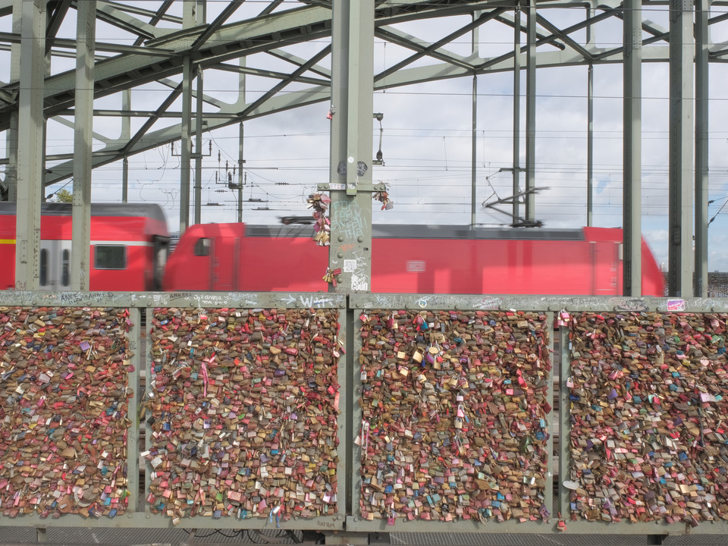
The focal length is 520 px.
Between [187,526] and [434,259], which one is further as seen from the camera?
[434,259]

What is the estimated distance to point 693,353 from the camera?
3.57 metres

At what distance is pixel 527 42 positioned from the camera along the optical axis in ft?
67.9

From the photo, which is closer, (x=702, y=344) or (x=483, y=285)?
(x=702, y=344)

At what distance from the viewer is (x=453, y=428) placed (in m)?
3.52

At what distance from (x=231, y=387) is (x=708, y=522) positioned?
3.36 meters

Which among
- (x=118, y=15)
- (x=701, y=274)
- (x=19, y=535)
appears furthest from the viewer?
(x=118, y=15)

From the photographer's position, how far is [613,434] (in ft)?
11.6

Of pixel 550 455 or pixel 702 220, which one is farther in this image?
pixel 702 220

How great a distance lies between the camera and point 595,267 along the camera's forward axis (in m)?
15.6

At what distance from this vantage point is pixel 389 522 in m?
3.49

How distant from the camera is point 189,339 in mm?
3533

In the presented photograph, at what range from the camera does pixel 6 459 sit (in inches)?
138

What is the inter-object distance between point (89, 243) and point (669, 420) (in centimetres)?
1432

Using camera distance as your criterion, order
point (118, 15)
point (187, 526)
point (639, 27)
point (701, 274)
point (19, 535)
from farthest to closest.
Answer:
1. point (118, 15)
2. point (701, 274)
3. point (639, 27)
4. point (19, 535)
5. point (187, 526)

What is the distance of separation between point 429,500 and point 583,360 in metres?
1.40

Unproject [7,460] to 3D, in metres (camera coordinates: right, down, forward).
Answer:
(-2.42, 1.27, 3.51)

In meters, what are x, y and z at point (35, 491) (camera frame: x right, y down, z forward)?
(-2.24, 1.48, 3.51)

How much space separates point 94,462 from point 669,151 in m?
9.55

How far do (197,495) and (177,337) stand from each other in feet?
3.51

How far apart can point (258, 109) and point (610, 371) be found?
102 ft

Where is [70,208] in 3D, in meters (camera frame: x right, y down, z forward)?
(-9.22, -2.03, 16.23)

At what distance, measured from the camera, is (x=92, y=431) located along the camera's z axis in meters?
3.52
